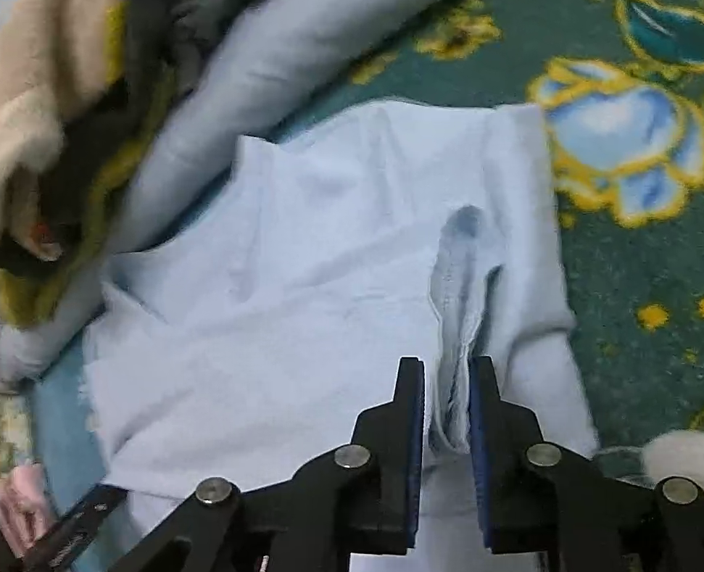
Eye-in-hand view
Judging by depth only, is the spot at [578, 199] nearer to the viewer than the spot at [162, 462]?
Yes
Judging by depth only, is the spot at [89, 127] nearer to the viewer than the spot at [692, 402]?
No
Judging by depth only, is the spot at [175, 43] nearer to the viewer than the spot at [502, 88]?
No
